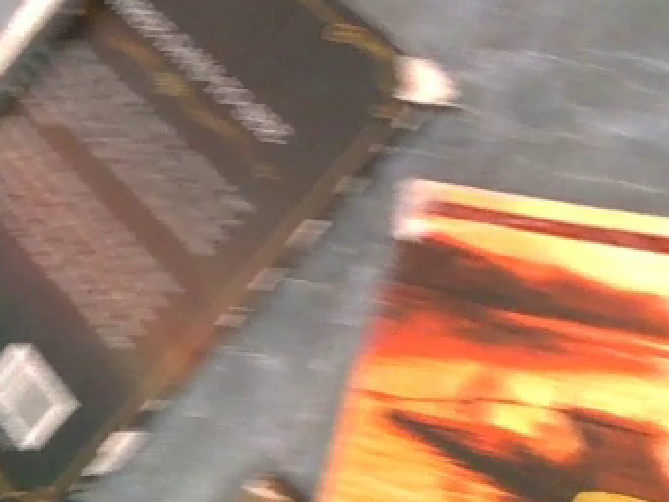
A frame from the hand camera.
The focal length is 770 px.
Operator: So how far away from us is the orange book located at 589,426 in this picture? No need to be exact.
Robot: 19 centimeters.
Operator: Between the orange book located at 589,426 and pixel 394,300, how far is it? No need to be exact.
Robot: 6 centimeters.
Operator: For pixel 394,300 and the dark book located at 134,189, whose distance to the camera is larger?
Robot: The dark book located at 134,189.
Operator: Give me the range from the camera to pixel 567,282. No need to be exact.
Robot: 20 centimeters.
